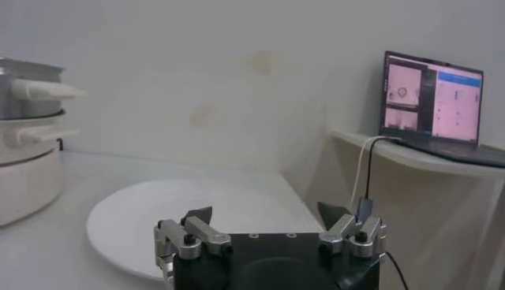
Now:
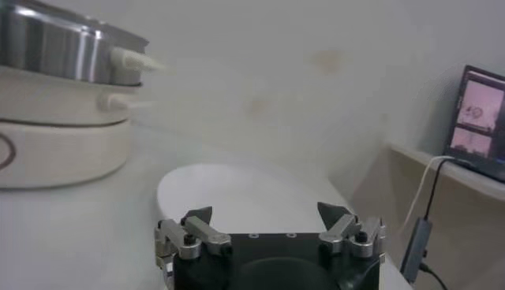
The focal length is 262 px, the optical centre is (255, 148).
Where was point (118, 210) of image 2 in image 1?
[47, 247]
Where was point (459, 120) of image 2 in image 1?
[388, 101]
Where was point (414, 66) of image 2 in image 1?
[341, 57]
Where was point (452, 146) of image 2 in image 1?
[386, 125]
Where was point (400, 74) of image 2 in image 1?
[330, 66]
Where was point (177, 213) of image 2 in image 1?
[111, 238]
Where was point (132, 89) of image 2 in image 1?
[51, 119]
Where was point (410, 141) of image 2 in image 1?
[350, 126]
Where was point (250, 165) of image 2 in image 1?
[201, 175]
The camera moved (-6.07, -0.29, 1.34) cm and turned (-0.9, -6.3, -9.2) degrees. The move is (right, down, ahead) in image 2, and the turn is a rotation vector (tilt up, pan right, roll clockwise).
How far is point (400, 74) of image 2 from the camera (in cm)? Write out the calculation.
Match in image 1: (330, 66)
Lens distortion: small
Corrected for the turn = (330, 66) rotated by (0.9, 6.3, 9.2) degrees = (376, 74)
Shift in x = 376 - 400 = -24 px
Pixels from centre = 376 - 255 = 121 px
Depth = (focal length * move right - pixels from centre * move ahead) / shift = (262 * (-6.07) - 121 * 1.34) / (-24) = (-1590.34 - 162.14) / (-24) = -1752.48 / (-24) = 73.0 cm
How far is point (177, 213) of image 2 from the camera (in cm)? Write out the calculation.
Match in image 1: (111, 238)
Lens distortion: small
Corrected for the turn = (111, 238) rotated by (0.9, 6.3, 9.2) degrees = (136, 208)
Shift in x = 136 - 177 = -41 px
Pixels from centre = 136 - 255 = -119 px
Depth = (focal length * move right - pixels from centre * move ahead) / shift = (262 * (-6.07) - (-119) * 1.34) / (-41) = (-1590.34 - (-159.46)) / (-41) = -1430.88 / (-41) = 34.9 cm
